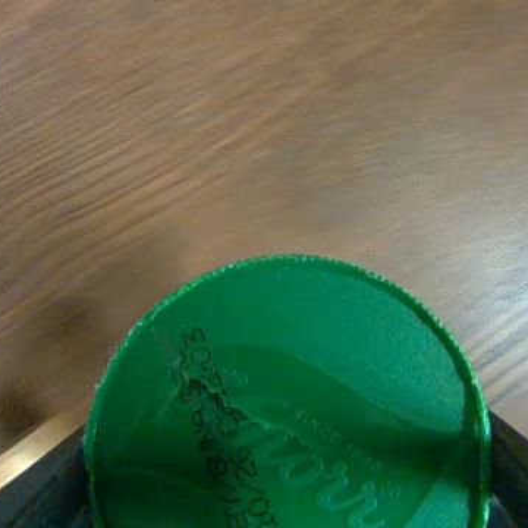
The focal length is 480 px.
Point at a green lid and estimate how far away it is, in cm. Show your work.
Location: (289, 415)
Endpoints: (97, 391), (478, 391)
Size in pixels = 478 - 97 = 381 px
Physical size ~ 6.0 cm
Depth = focal length * physical size / size in pixels = 480 * 6.0 / 381 = 7.6 cm
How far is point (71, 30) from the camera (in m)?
0.212
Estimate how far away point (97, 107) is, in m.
0.213
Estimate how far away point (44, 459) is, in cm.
7.6
